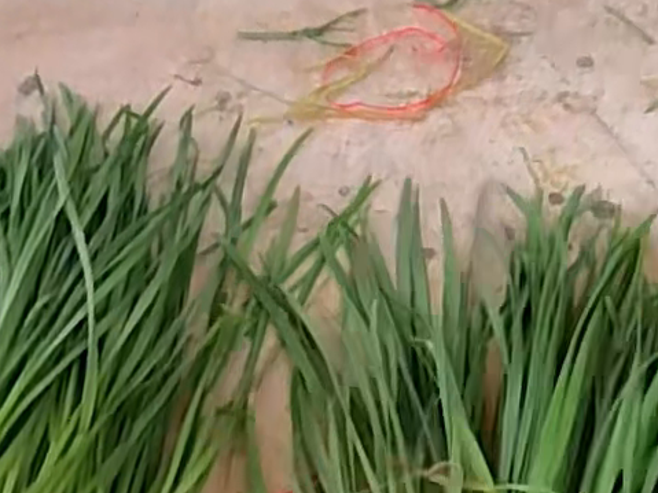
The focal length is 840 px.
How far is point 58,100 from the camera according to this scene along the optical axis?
682 millimetres

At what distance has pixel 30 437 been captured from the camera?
40.4 cm

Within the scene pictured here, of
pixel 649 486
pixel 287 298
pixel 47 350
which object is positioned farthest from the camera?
pixel 287 298

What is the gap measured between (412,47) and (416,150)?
0.389 ft

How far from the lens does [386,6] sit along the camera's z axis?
2.338 ft

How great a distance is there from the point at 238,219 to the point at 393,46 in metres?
0.211

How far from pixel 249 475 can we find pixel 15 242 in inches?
7.71

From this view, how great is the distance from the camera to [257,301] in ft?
1.703

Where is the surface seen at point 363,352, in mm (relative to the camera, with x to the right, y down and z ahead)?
(19, 58, 464)

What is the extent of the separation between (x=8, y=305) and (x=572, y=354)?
30.0 cm

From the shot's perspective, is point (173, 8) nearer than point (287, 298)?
No

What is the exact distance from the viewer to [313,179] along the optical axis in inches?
23.43

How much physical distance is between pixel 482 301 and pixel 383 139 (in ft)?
0.551

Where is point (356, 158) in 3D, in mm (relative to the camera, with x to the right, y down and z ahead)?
(20, -63, 603)

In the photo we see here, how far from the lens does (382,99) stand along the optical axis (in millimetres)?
642

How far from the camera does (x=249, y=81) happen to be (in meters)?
0.675

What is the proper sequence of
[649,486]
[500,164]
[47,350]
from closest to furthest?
[649,486]
[47,350]
[500,164]

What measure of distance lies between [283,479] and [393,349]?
90mm

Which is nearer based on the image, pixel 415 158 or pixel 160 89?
pixel 415 158

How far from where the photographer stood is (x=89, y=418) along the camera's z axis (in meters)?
0.409

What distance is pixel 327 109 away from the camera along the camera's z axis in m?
0.642

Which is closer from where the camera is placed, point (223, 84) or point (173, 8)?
point (223, 84)

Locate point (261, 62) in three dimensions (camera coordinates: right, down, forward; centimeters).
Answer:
(-5.3, -14.9, 69.1)
